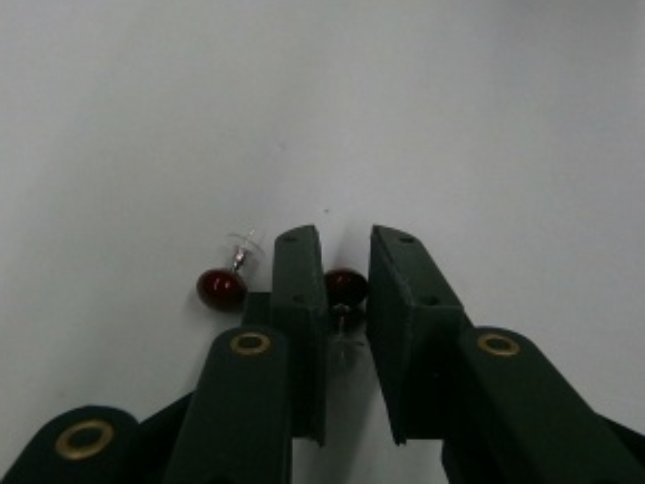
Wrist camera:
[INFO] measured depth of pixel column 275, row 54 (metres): 0.14
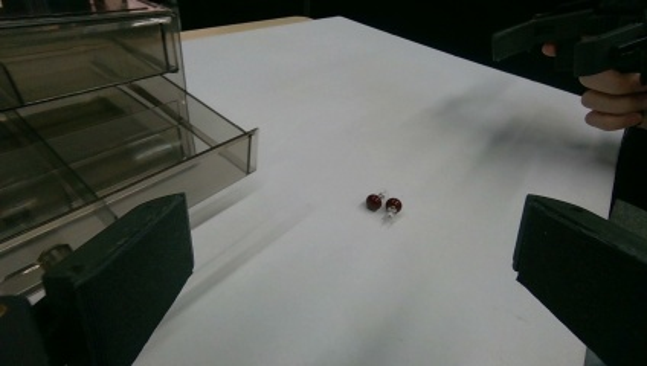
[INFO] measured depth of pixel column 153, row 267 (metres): 0.07
